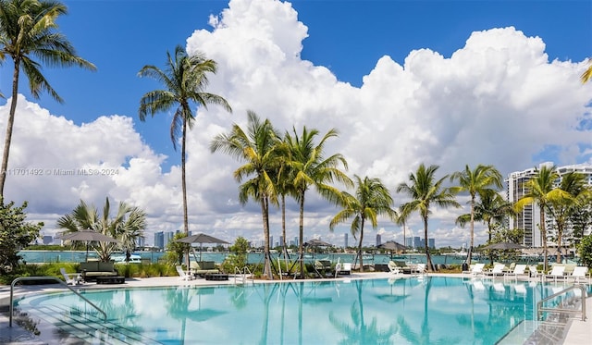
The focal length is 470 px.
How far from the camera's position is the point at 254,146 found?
72.1 ft

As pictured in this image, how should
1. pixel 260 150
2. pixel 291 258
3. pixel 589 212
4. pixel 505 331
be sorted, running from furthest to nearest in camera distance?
pixel 589 212 > pixel 291 258 > pixel 260 150 > pixel 505 331

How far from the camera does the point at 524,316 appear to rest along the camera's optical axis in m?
12.6

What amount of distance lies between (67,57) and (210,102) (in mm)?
7301

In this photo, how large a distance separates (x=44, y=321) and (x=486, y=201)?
103 ft

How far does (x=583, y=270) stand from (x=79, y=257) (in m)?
25.2

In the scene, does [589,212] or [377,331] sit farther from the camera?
[589,212]

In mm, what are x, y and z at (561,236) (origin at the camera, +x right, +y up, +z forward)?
(17171, -4135, 30375)

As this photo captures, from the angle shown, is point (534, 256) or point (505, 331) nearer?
point (505, 331)

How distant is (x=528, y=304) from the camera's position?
1542 cm

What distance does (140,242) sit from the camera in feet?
85.6

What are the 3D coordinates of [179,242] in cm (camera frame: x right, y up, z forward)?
(-554, -336, 2239)

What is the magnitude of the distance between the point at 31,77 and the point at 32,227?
7431 millimetres

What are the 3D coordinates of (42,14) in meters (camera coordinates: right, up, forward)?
(-10.71, 6.67, 19.78)

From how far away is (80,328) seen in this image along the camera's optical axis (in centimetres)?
935

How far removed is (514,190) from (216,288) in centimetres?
5162

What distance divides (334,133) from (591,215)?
2412 cm

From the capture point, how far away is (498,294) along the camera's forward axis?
18.5 meters

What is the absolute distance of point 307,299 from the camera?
16234 millimetres

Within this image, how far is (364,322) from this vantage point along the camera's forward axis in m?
11.9

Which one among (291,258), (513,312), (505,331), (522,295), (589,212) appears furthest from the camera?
(589,212)

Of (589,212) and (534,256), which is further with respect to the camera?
(534,256)

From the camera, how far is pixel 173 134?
25.0 meters
